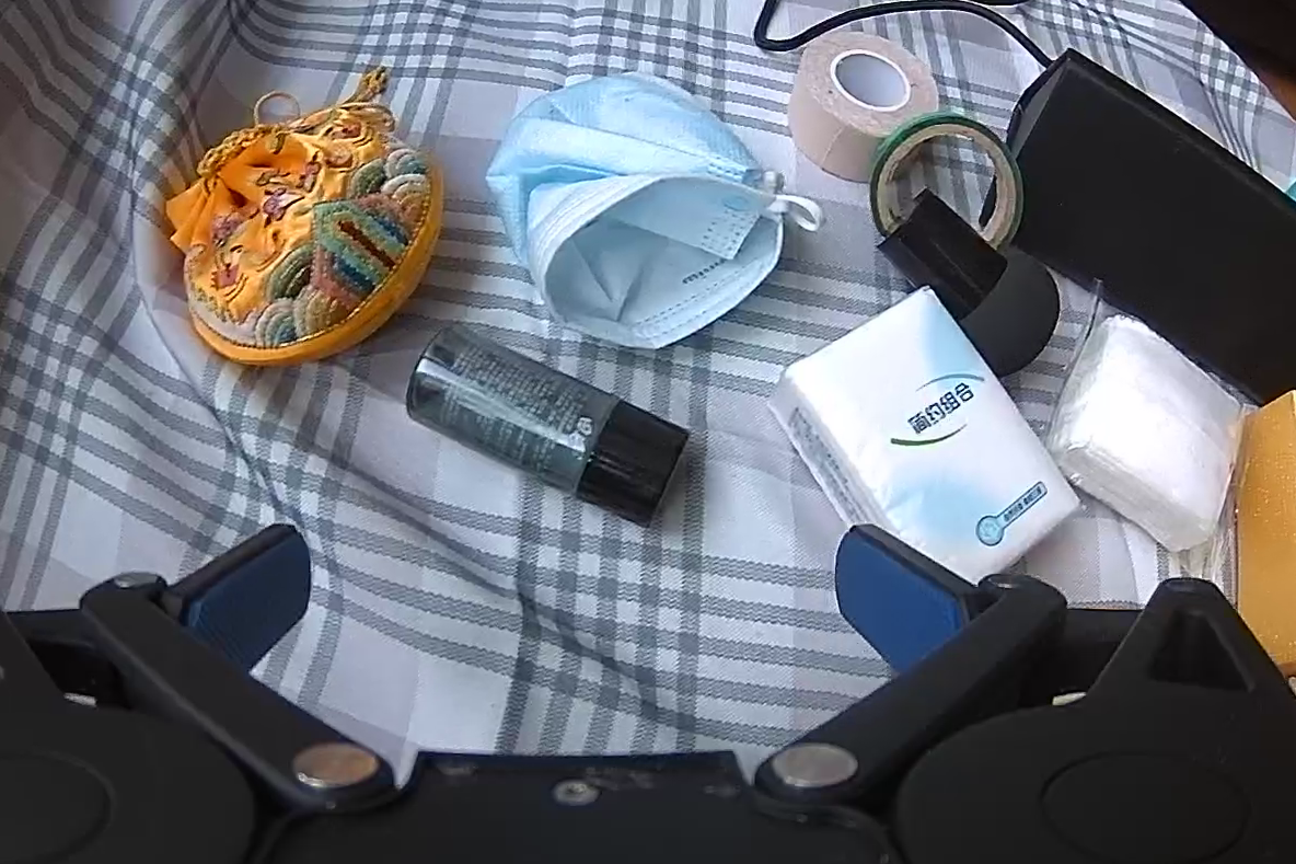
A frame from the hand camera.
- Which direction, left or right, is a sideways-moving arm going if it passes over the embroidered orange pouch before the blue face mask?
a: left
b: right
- b
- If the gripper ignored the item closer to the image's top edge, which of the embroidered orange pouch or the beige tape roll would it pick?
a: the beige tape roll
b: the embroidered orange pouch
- b
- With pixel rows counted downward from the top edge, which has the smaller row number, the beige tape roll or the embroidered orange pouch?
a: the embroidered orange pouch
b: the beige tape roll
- b
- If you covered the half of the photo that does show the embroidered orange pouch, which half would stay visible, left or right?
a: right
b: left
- a
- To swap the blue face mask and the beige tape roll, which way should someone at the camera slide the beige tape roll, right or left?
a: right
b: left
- b
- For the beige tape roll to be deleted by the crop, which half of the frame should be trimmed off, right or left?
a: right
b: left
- a
